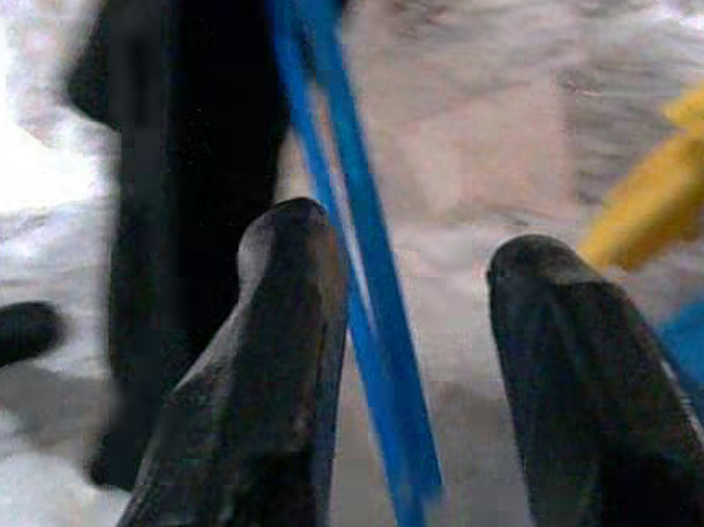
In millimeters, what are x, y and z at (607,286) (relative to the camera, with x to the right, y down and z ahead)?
(31, 3, 79)

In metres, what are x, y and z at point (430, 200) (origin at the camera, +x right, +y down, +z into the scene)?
(0.117, -0.095, 0.981)

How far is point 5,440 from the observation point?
70.1 cm

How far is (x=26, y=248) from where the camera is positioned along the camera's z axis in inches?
31.91

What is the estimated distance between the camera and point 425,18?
1182 millimetres

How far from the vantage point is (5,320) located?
73.3 centimetres

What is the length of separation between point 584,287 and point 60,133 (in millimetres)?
939

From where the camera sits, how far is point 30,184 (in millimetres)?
851

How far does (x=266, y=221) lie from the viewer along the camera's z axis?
0.105 metres

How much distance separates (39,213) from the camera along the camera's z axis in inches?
32.89

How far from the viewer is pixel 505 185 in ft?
3.391

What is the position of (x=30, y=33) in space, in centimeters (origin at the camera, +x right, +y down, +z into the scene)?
(-47.2, -33.8, 96.3)

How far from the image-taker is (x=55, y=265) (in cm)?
80.7

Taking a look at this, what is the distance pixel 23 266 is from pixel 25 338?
0.108 meters
